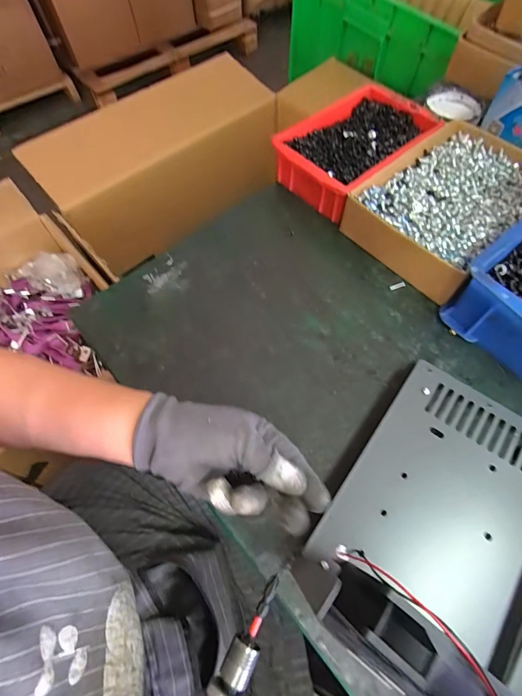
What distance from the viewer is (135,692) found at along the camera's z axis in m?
0.239

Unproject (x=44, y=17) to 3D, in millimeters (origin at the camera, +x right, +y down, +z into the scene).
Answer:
(-949, -1451, 1565)

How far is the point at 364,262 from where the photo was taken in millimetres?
439

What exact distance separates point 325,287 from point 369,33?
0.691 meters

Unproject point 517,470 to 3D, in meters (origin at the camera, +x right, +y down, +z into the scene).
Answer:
(0.223, 0.107, 0.310)

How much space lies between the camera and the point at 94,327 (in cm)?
40.1

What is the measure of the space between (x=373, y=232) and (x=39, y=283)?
2.014 ft

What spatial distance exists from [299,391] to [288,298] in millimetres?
116

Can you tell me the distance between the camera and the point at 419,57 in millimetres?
704

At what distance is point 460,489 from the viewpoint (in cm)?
30.7

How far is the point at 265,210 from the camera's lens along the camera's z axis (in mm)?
479

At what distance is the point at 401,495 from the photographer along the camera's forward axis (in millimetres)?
304

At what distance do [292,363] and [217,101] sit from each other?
0.708 m

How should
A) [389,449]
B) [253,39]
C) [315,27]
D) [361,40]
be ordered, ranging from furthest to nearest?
[253,39] → [315,27] → [361,40] → [389,449]

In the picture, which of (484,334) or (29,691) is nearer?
(29,691)

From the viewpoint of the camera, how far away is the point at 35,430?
0.930 feet

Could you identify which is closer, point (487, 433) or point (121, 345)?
point (487, 433)

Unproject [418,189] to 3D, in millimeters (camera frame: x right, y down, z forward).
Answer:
(194, -196, 439)

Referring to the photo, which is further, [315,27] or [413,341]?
[315,27]

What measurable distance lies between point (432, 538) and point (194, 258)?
1.232 feet

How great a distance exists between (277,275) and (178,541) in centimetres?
31.6

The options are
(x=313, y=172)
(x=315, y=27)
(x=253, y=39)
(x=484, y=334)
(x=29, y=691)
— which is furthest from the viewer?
(x=253, y=39)

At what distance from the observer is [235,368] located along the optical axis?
1.225 feet
